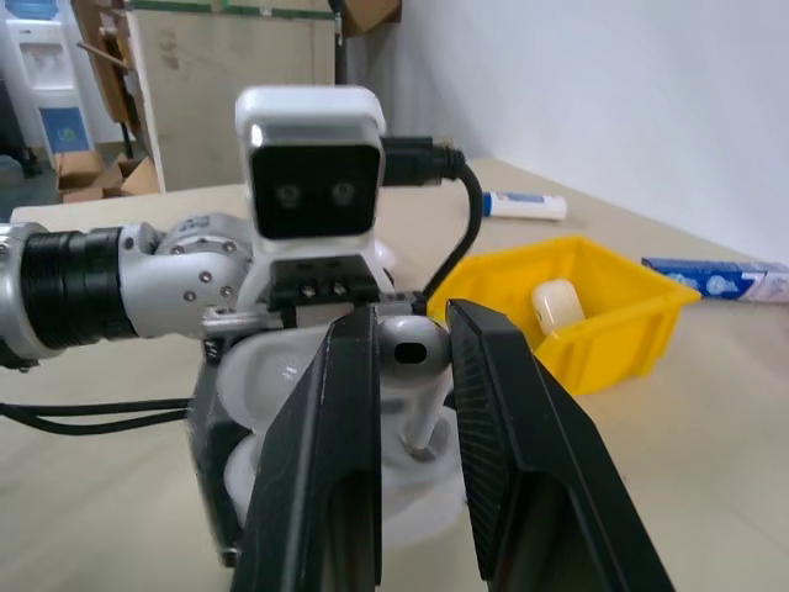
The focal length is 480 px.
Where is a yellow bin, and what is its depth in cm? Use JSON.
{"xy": [614, 348], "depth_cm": 36.6}
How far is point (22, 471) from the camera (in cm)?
29.7
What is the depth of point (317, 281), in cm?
17.0
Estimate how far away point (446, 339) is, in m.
0.10
